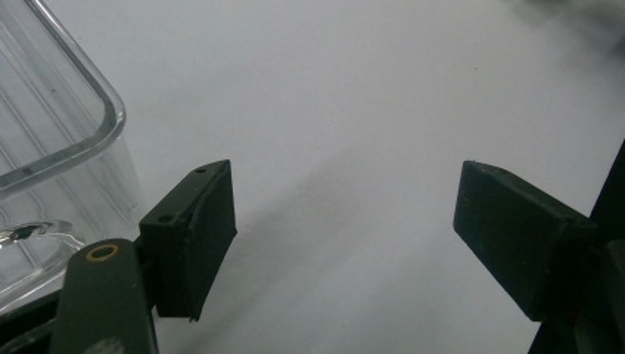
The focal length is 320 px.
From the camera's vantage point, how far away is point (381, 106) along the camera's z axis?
19.0 centimetres

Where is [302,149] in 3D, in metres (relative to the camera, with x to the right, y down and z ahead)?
(-0.005, -0.014, 0.162)

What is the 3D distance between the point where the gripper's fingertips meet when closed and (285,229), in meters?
0.042

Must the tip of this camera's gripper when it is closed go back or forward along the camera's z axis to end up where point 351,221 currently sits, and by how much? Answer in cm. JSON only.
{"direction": "forward", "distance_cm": 4.0}

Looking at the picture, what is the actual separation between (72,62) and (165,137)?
0.186ft

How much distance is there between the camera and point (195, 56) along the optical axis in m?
0.170

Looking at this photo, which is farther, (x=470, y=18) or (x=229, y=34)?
(x=470, y=18)

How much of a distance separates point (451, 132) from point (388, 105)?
1.71 inches

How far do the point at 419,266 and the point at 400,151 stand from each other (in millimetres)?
63

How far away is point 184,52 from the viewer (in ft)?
0.557

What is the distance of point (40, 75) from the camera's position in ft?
0.467

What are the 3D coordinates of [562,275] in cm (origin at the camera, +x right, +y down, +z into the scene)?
(5.3, 2.1, 6.7)

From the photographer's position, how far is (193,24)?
180 mm

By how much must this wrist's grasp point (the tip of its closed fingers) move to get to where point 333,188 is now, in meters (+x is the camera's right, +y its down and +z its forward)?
(0.000, 0.003, 0.046)

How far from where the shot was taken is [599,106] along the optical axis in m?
0.255

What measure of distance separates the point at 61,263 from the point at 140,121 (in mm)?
66

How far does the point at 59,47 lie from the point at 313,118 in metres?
0.125

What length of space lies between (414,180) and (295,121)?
0.071 m

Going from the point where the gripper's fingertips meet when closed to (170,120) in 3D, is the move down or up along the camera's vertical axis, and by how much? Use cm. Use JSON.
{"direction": "up", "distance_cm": 2.9}

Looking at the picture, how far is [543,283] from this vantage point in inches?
2.70

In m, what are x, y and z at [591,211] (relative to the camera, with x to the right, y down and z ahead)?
(0.177, 0.022, 0.202)

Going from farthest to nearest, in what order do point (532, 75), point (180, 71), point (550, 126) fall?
point (532, 75) > point (550, 126) > point (180, 71)

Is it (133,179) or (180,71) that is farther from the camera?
(180,71)

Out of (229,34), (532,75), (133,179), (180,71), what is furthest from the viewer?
(532,75)

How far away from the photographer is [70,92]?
0.143 m

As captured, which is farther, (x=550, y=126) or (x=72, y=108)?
(x=550, y=126)

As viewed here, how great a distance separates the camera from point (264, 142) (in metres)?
0.158
